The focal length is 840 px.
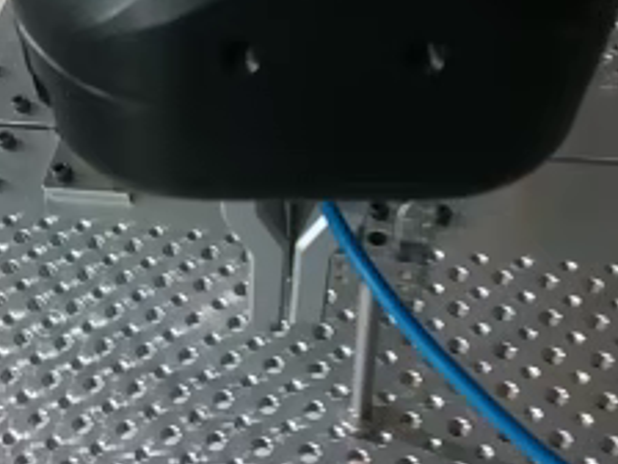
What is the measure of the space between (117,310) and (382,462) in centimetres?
14.5

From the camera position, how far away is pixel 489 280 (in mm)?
405

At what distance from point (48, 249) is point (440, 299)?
196 mm

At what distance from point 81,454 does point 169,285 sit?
9.3cm

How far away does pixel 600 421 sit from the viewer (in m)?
0.360

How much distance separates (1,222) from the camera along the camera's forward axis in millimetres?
431

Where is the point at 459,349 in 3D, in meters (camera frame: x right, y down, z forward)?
(0.067, 0.053, 0.382)

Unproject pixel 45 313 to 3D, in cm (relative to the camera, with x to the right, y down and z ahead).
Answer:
(-12.7, 3.9, 39.5)

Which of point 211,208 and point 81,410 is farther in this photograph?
point 211,208

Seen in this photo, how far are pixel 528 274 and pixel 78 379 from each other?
0.216 m

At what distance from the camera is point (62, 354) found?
0.380 metres

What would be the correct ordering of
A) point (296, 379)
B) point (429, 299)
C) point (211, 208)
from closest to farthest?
point (296, 379) < point (429, 299) < point (211, 208)

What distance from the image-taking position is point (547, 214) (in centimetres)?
43.1

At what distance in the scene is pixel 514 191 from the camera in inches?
17.35

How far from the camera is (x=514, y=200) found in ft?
1.434

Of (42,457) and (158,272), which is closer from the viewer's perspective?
(42,457)

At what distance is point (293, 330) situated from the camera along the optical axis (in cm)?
38.8
